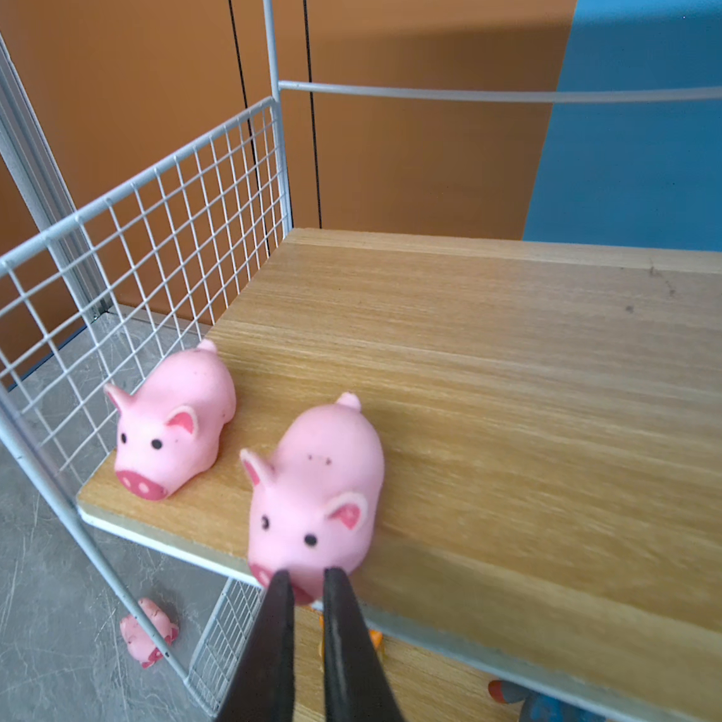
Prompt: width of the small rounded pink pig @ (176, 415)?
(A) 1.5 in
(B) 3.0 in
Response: A

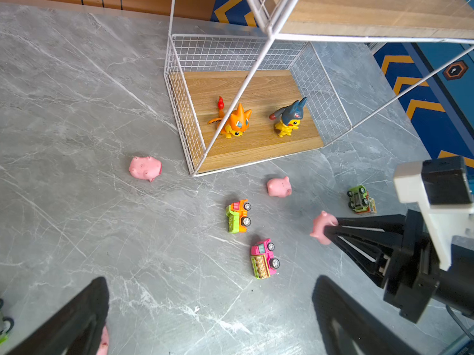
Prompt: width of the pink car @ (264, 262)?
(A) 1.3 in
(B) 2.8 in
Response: A

